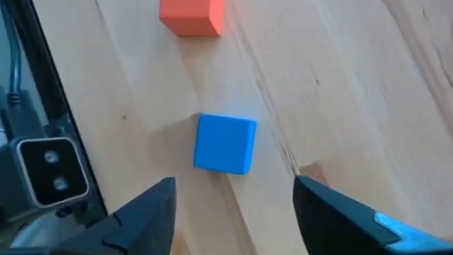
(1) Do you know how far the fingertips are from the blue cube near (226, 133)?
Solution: 5.3 centimetres, roughly.
